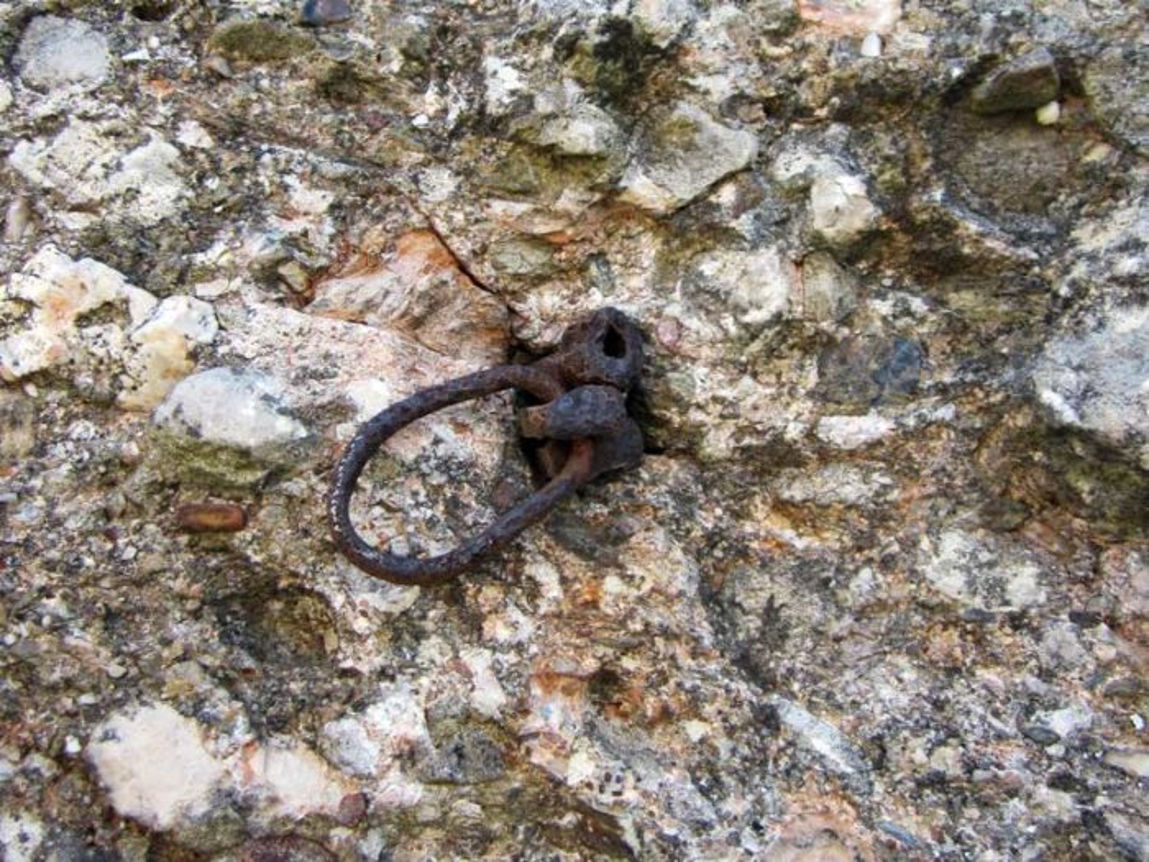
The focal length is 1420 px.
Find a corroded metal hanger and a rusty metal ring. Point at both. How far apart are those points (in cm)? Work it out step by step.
Corroded metal hanger: at (557, 421), depth: about 48.6 cm
Rusty metal ring: at (491, 532), depth: about 47.7 cm
Offset across the image: about 4.3 cm
Depth offset = 48.6 - 47.7 = 0.9 cm
Straight-line distance = sqrt(offset across the image^2 + depth offset^2) = sqrt(4.3^2 + 0.9^2) = 4.4 cm
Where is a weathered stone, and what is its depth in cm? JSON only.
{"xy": [419, 299], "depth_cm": 52.3}
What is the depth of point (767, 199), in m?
0.512
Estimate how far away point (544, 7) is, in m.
0.511
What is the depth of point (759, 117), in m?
0.512
